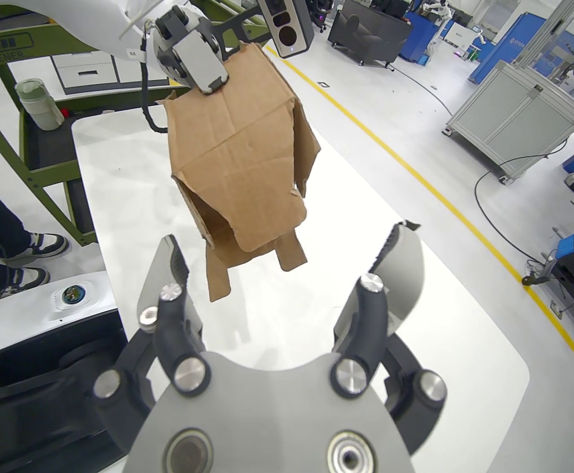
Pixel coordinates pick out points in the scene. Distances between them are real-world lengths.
Straight-line distance, the point at 502,324 to the point at 333,152: 162.8 cm.
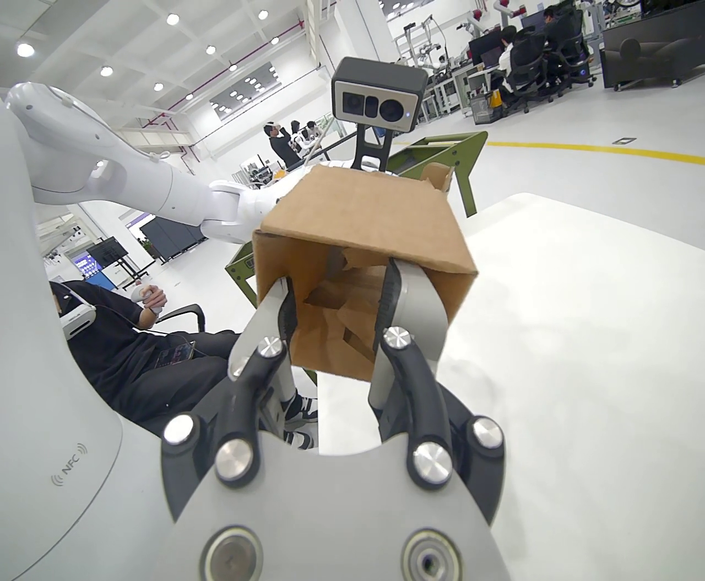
Straight-line distance, the point at 115,51 to the point at 92,222: 260.2 cm.
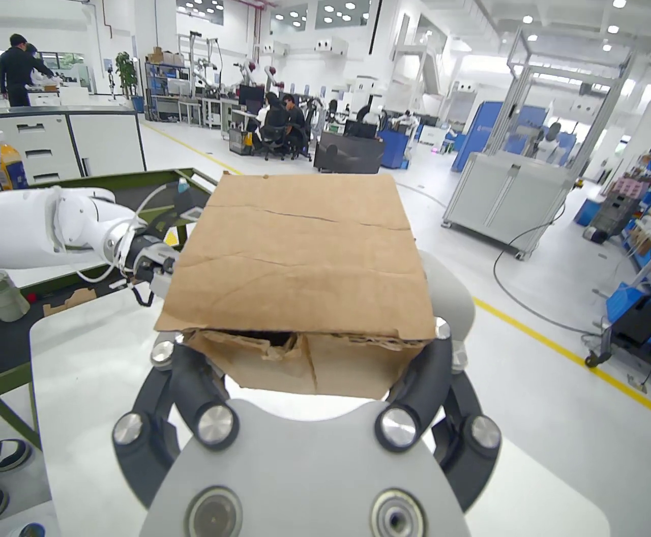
Straight-line distance, the point at 542,246 to the point at 505,239: 97.2 cm.
